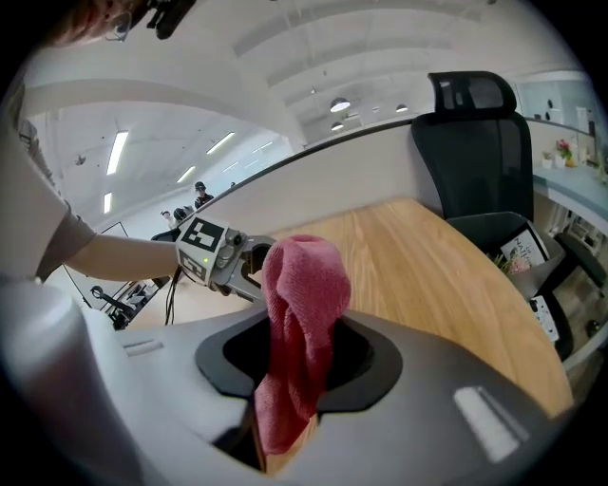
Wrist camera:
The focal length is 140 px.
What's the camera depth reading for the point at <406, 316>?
Approx. 0.15 m.
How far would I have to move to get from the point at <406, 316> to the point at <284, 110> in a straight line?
Approx. 5.49 m.
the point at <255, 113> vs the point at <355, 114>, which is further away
The point at <355, 114>.
